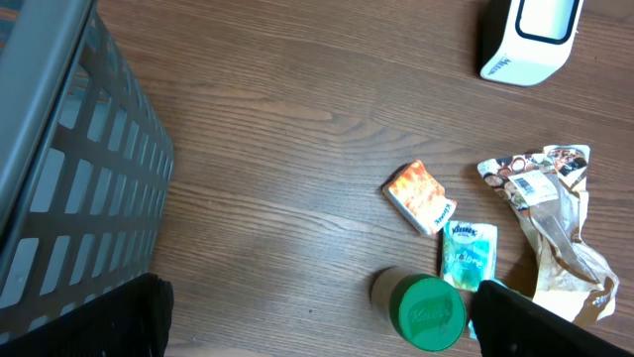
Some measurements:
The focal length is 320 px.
Vertical offset of the grey basket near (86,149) w.r.t. gripper axis, tool frame.
Up by 0.02 m
I need to know whether the packet near (470,238) is less than 0.7 m from the hand's fingertips. (yes/no)
Yes
How much further along its pointing direction must the tool tip go to reach the level of the grey basket?
About 0.07 m
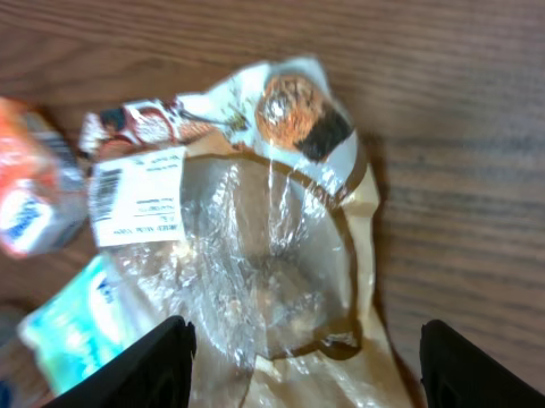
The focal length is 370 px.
I need to know whether the teal packet is less than 0.4 m from the hand's fingertips. (yes/no)
Yes
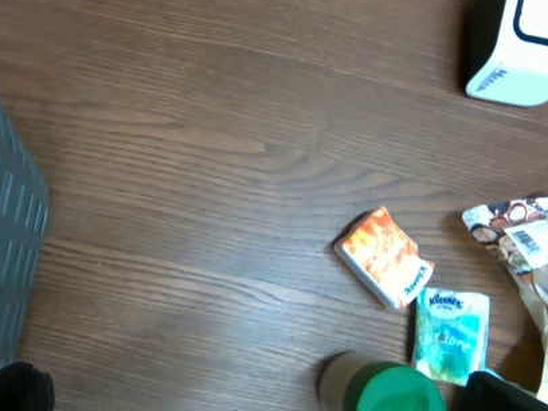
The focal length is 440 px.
I need to know whether the packet near (453,314) is less than 0.2 m from the hand's fingertips. (yes/no)
No
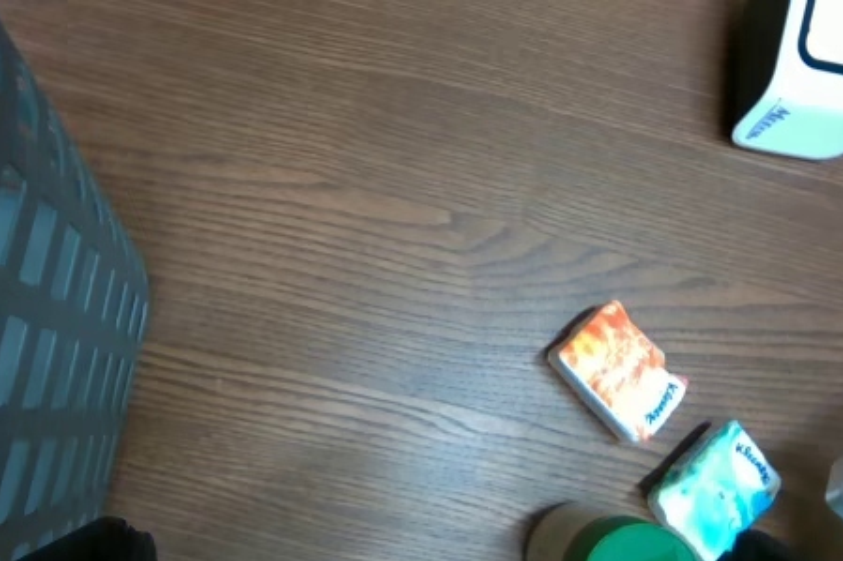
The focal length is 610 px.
I need to know whether the packet near (609,363) is less than 0.1 m from the hand's fingertips. (yes/no)
No
